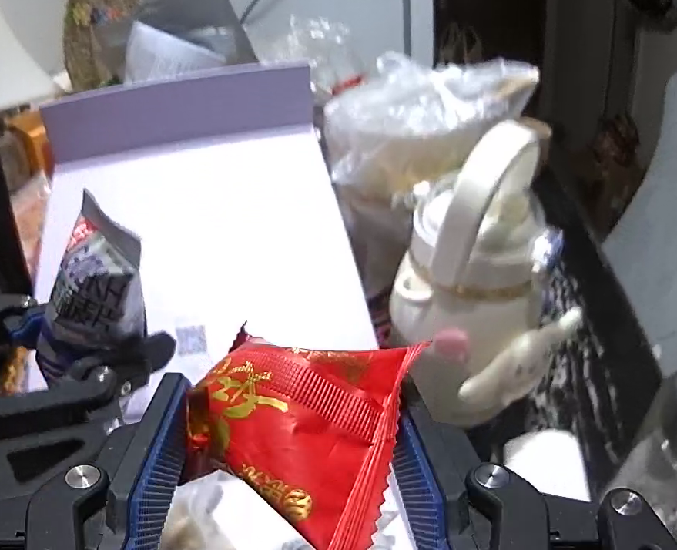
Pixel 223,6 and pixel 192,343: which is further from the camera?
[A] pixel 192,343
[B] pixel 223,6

[B]

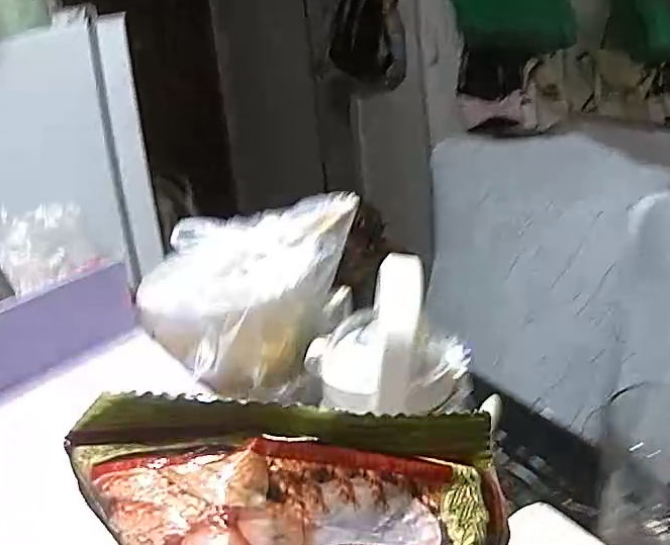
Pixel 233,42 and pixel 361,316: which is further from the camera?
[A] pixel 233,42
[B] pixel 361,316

[A]

